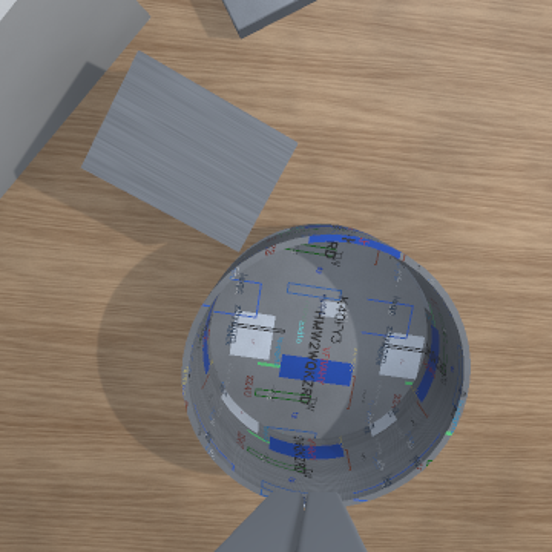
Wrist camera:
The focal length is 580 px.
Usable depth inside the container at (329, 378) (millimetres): 58 millimeters
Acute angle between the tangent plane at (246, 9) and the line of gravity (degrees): 90 degrees
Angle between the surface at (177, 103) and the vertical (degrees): 90 degrees
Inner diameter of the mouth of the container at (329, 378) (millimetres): 122 millimeters
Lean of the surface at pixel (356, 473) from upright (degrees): 2 degrees
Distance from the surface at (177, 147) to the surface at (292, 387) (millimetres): 146 millimeters
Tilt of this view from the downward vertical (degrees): 12 degrees
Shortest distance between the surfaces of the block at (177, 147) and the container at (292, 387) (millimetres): 4 millimeters
